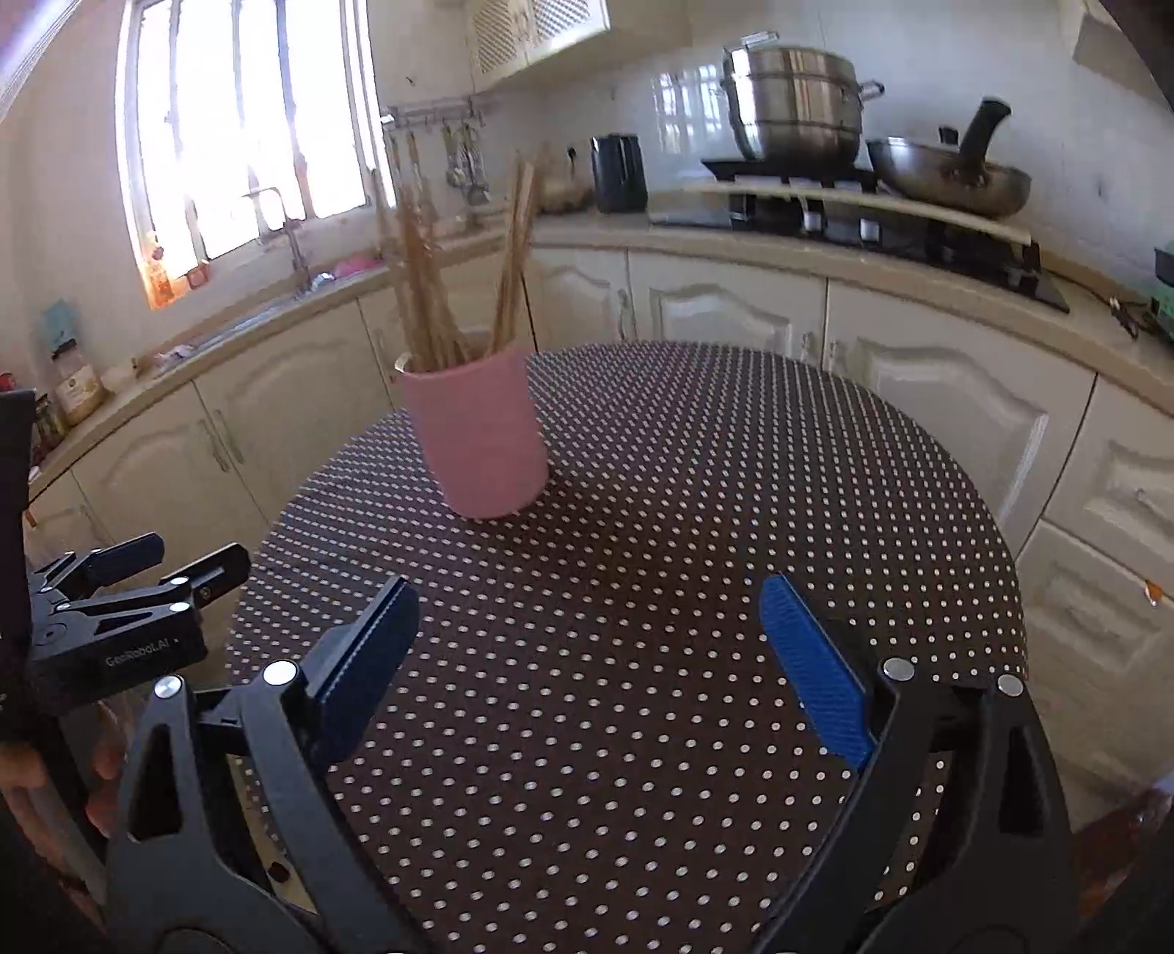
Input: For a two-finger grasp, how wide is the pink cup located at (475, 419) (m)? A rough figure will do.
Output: Roughly 0.08m.
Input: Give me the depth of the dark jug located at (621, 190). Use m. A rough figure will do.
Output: Roughly 1.09m.
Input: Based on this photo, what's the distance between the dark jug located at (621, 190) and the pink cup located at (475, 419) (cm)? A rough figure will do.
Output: Roughly 108cm.
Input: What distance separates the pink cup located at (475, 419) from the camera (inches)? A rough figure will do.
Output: Roughly 11in.
